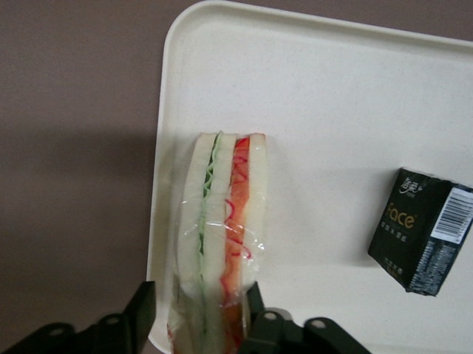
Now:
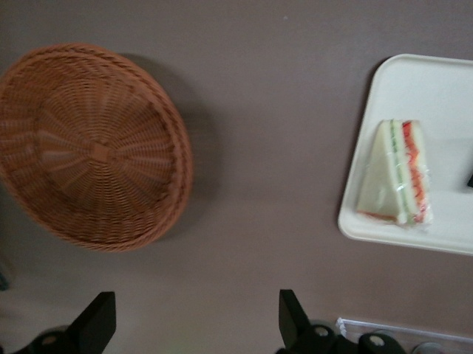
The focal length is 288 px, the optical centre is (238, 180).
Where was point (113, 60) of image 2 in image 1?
out of view
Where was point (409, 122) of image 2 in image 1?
[247, 138]
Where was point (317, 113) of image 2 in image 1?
[74, 119]
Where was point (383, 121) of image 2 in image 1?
[202, 135]
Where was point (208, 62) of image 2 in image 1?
out of view
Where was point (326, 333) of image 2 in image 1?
on the gripper
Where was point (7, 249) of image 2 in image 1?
out of view
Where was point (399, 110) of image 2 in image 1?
[232, 114]
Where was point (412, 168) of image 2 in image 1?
[230, 234]
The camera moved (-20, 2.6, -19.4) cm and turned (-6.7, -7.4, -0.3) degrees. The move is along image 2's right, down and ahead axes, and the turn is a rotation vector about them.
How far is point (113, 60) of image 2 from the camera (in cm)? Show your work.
In image 1: out of view, so can't triangulate
Depth by eye ~ 34.6 cm
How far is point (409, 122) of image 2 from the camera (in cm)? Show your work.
In image 1: (247, 138)
Lens distortion: small
Corrected for the turn = (247, 138) rotated by (6.7, 7.4, 0.3) degrees = (286, 102)
Disparity in x = 286 - 409 = -123 px
Pixels from centre = 286 - 238 = 48 px
Depth = (focal length * move right - pixels from centre * move ahead) / disparity = (288 * (-20) - 48 * (-19.4)) / (-123) = (-5760 - (-931.2)) / (-123) = -4828.8 / (-123) = 39.3 cm
